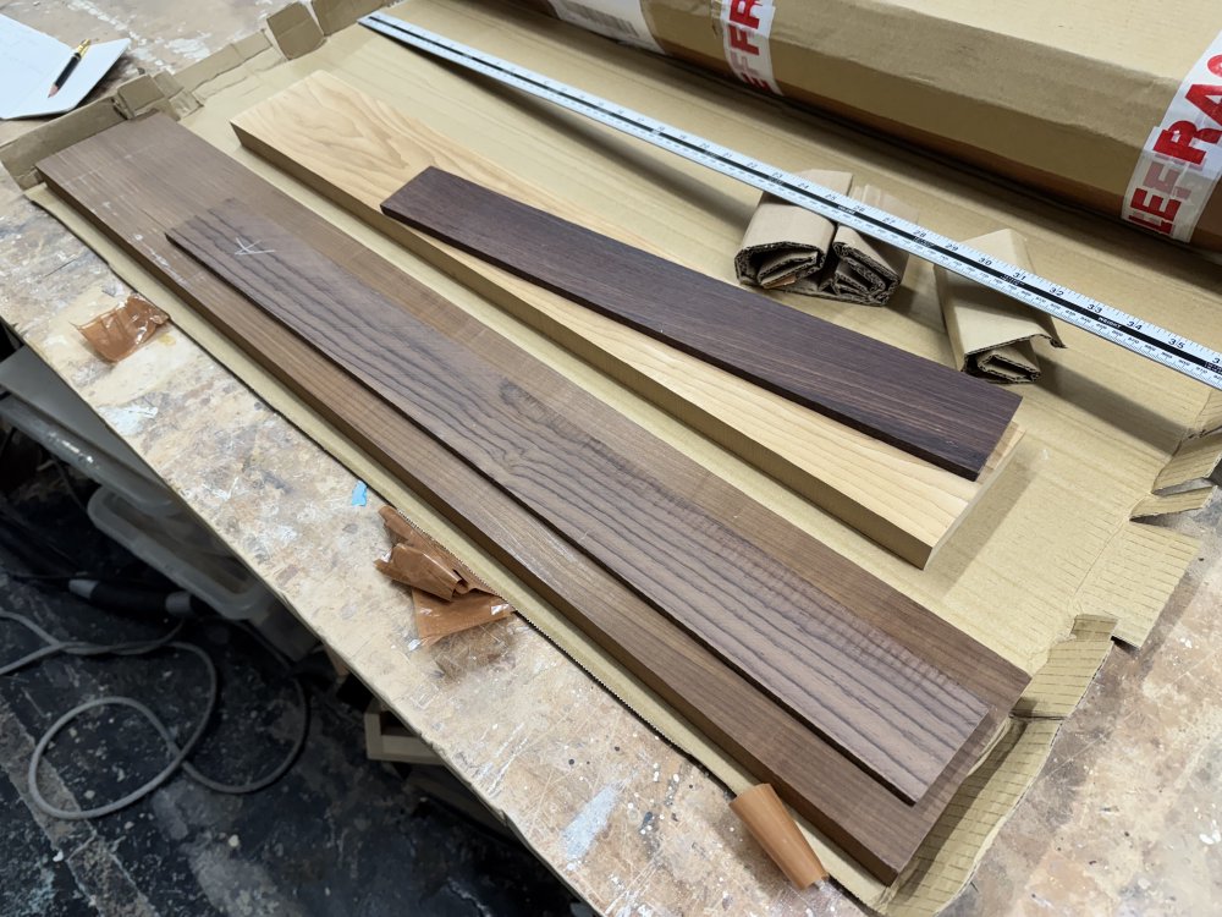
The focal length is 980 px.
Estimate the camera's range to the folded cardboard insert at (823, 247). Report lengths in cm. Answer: Roughly 76.0 centimetres
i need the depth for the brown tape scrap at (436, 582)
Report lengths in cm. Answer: Roughly 64.5 centimetres
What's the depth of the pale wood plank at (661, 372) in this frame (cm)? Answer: Roughly 72.5 centimetres
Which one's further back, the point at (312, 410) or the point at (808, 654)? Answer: The point at (312, 410)
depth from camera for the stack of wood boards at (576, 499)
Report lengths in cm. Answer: Roughly 66.1 centimetres
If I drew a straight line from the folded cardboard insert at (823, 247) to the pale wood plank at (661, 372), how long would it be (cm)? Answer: Roughly 16.5 centimetres
